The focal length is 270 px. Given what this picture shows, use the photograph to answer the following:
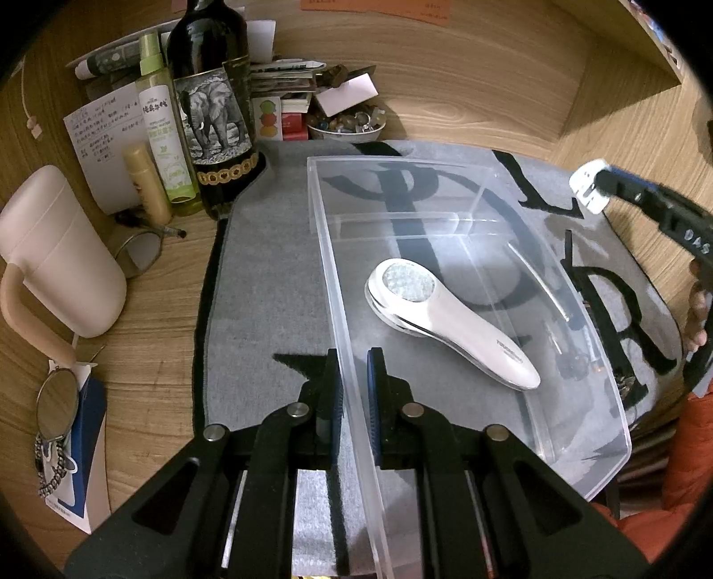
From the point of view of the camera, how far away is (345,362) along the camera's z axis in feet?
0.350

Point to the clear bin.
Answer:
[450, 169]

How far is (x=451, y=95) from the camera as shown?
0.351 m

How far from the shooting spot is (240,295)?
20.5 centimetres

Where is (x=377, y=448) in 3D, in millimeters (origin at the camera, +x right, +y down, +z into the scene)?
(6, 47, 70)

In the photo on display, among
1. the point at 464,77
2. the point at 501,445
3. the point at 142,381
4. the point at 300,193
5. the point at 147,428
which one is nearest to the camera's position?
the point at 501,445

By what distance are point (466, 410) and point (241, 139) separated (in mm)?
284

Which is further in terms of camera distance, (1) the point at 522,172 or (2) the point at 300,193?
(1) the point at 522,172

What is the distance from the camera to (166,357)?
17.7 centimetres

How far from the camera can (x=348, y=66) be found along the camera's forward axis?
0.299 m

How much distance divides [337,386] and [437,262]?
17.5cm

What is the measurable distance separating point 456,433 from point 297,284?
0.169m

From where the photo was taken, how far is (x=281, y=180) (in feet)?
0.920

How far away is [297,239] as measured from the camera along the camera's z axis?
0.240m

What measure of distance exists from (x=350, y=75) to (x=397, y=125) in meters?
0.146

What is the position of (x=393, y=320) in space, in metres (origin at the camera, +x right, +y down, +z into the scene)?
(0.024, 0.021, 0.177)

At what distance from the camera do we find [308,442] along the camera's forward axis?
0.069 meters

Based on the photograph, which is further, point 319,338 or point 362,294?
point 362,294
